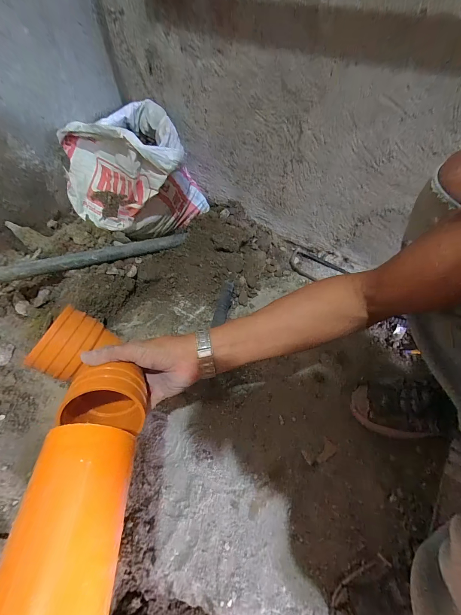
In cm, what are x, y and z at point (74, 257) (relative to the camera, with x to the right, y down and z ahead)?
(-35.9, -11.4, 62.4)

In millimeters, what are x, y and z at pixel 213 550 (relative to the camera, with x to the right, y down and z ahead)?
(-27, 381, 426)

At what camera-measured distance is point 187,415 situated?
1.780ft

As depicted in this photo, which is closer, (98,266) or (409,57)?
(409,57)

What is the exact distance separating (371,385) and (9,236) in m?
0.983

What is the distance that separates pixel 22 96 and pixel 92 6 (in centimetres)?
27.3

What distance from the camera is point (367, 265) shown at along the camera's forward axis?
27.68 inches

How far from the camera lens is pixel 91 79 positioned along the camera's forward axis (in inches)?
28.18

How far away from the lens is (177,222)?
2.566ft

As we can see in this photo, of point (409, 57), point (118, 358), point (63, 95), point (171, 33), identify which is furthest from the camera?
point (63, 95)

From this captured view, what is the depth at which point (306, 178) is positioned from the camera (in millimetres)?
651

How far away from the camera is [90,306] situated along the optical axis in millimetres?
619

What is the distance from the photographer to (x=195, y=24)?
1.811 ft

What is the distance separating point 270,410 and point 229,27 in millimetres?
763

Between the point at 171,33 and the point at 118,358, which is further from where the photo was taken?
the point at 171,33

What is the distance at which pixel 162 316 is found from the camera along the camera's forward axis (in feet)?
2.206

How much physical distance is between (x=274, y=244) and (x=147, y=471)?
2.115 ft

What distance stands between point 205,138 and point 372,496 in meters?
0.871

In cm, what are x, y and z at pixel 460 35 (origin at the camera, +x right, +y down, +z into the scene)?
(31.8, -37.6, 37.5)

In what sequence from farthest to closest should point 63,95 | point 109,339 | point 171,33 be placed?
1. point 63,95
2. point 171,33
3. point 109,339

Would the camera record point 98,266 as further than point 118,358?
Yes

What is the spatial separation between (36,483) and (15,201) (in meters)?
0.784

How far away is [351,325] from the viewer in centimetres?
36.4
